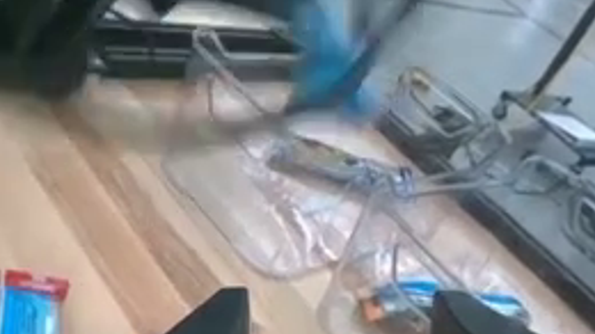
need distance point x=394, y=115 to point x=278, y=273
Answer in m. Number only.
0.326
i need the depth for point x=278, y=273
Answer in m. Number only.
0.520
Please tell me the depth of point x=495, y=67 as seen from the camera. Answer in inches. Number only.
159.1
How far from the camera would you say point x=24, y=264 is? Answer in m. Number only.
0.428
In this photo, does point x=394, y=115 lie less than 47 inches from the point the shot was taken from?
Yes
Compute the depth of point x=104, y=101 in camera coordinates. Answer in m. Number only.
0.612
